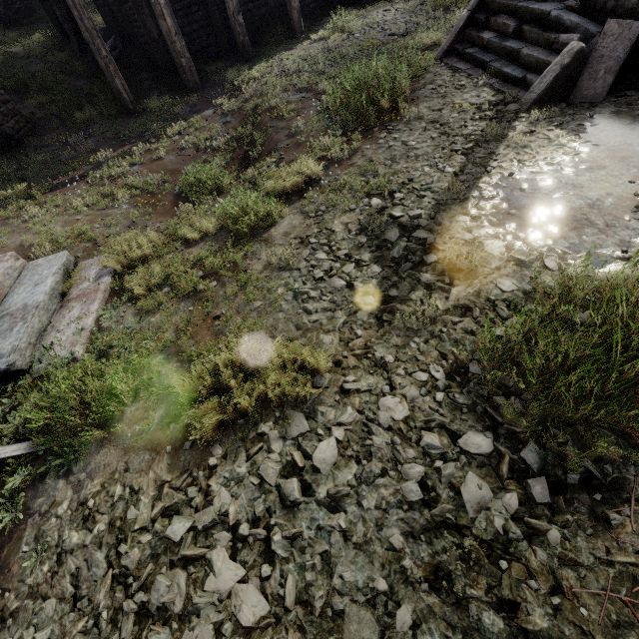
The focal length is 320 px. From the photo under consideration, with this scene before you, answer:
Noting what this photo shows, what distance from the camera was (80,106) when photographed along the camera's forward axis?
1189 cm

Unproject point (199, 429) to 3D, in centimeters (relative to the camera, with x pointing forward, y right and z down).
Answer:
(300, -113, 104)

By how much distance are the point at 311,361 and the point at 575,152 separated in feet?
16.3

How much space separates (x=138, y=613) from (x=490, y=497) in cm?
277

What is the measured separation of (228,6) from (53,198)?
9.03 meters

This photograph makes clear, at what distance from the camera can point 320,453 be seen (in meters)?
2.79

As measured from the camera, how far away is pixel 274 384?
3062 millimetres

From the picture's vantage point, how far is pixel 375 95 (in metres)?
6.35

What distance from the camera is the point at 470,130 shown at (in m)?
5.66

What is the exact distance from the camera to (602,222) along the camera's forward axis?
377cm

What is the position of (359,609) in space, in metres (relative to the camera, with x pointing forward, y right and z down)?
(2.16, 0.27, 1.96)

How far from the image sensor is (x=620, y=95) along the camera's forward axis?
5352mm

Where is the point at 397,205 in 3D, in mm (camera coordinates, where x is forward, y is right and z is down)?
(4770, 1170, -1707)

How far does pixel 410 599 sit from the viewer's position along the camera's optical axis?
213cm

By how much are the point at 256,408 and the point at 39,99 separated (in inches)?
661

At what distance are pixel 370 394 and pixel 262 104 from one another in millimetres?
9113

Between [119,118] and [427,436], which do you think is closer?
[427,436]

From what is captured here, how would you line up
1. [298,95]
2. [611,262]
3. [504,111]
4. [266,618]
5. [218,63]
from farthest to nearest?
[218,63] > [298,95] > [504,111] > [611,262] > [266,618]

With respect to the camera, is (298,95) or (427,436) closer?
(427,436)

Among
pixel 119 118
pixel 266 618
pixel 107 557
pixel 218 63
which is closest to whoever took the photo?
pixel 266 618

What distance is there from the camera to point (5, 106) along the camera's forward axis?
398 inches

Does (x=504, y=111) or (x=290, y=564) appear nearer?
(x=290, y=564)

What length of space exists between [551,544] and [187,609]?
2.61m
